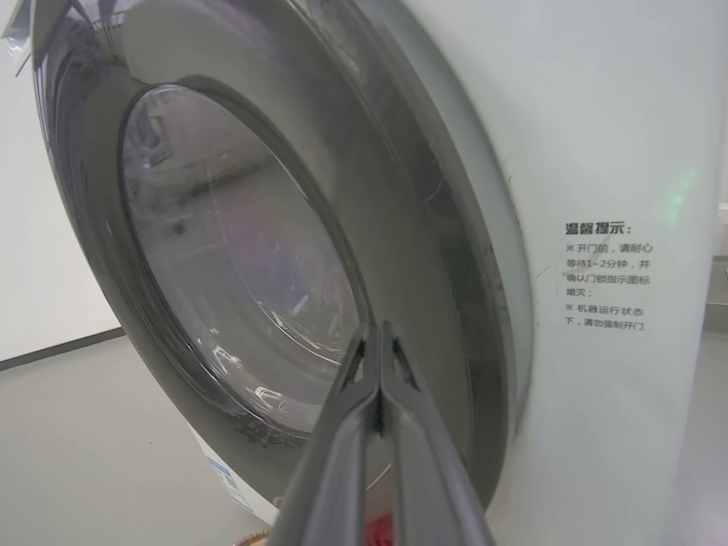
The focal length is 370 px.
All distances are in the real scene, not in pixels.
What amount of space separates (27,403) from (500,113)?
1.57 m

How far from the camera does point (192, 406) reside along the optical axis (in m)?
0.42

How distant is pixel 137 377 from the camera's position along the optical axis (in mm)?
1158

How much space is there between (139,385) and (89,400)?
0.15 m

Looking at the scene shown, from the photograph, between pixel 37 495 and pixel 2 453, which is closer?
pixel 37 495

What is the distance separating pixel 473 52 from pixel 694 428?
2.557ft

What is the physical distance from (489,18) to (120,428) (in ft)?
3.87

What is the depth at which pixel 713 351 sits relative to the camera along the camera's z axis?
2.463 ft

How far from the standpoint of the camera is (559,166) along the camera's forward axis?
0.13 meters

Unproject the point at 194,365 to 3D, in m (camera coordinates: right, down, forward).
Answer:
(-0.190, 0.103, 0.417)

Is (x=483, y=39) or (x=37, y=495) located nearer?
(x=483, y=39)

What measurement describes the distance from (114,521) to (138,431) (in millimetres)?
268

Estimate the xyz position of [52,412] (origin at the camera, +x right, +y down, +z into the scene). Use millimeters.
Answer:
(-921, 412, 1074)

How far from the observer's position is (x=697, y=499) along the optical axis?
508 millimetres

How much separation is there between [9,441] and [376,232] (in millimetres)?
1373

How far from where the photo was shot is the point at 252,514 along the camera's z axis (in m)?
0.65

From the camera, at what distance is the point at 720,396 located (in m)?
0.65

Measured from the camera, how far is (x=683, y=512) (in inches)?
19.48

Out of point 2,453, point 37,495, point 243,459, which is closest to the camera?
point 243,459

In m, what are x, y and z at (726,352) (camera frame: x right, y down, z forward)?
(0.745, 0.163, 0.738)

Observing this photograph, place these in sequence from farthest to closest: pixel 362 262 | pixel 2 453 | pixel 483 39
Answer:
pixel 2 453, pixel 362 262, pixel 483 39

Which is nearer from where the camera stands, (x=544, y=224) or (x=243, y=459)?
(x=544, y=224)

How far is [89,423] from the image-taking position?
3.260ft
